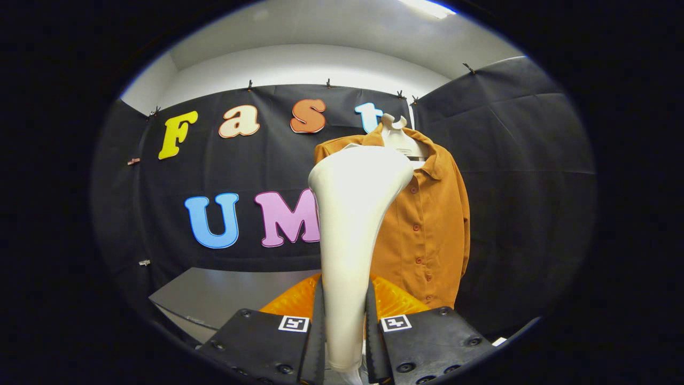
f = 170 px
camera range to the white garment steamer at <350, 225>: 12 cm
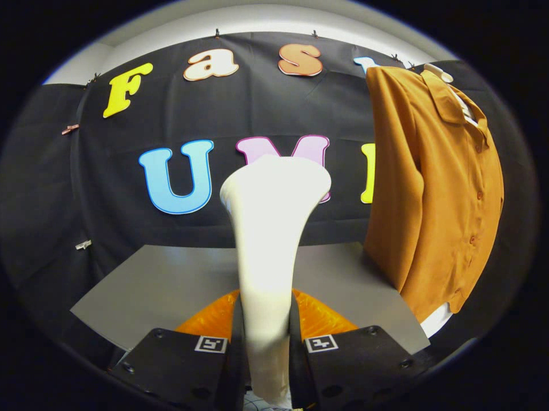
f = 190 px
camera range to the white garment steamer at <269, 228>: 12 cm
